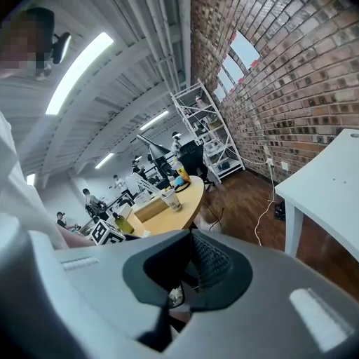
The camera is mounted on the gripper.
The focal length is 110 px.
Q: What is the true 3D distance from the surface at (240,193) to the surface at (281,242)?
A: Roughly 0.94m
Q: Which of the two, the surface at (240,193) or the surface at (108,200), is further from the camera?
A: The surface at (108,200)
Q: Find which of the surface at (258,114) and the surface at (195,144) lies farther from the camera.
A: The surface at (195,144)
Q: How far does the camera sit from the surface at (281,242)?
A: Roughly 0.57m
